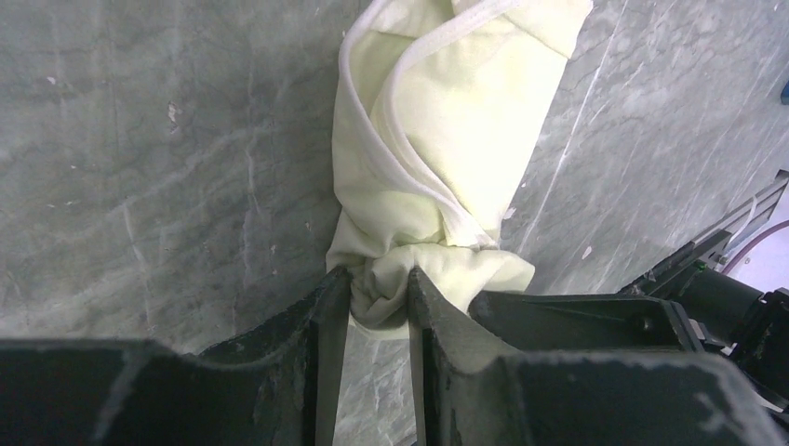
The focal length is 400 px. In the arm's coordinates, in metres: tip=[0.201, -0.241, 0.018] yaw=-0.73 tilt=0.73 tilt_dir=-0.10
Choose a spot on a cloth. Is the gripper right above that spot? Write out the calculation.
Cloth: pixel (453, 62)
Where the gripper would land: (376, 272)
Offset right in the image ~ 0.032 m
Offset up in the image ~ 0.071 m
Image right, in the arm's axes = (cos(yaw), sin(yaw)) = (cos(-0.73), sin(-0.73)) = (0.745, -0.667)
Image up, in the arm's axes = (-sin(yaw), cos(yaw)) = (0.667, 0.745)
Move = offset right * image right + offset up * image up = 0.032 * (0.745, -0.667) + 0.071 * (0.667, 0.745) = (0.071, 0.032) m
New position = tip + move = (0.201, -0.241) + (0.071, 0.032) = (0.272, -0.209) m
Distance to move = sqrt(0.071**2 + 0.032**2) = 0.078 m
Lined up (within 0.02 m)? 0.078 >= 0.02, so no
